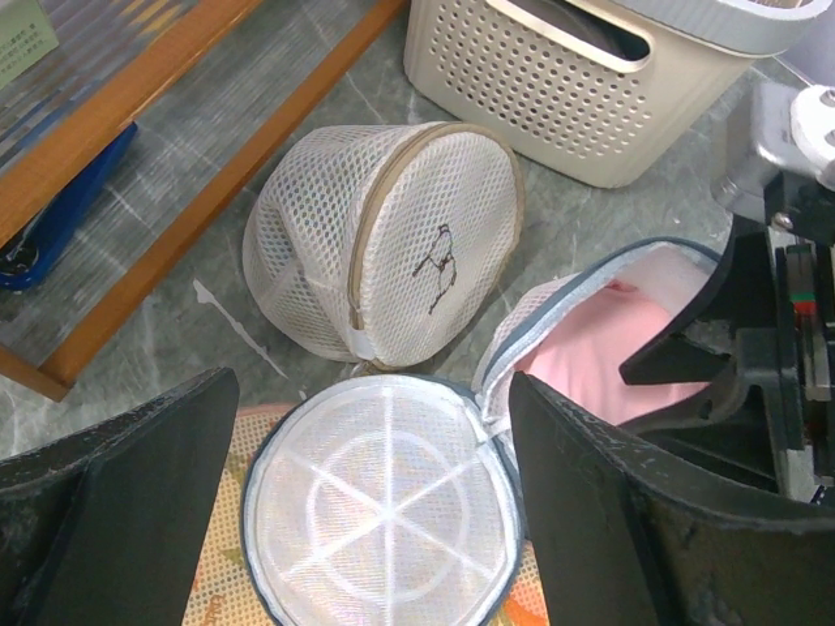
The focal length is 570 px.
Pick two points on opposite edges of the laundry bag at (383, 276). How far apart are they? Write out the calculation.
Real size ≈ 14.0 cm
Endpoints: (383, 127), (383, 368)
Apparent size = 368 - 127 = 241 px
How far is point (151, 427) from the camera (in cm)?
10.0
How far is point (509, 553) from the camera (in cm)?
31.4
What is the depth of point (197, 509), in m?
0.121
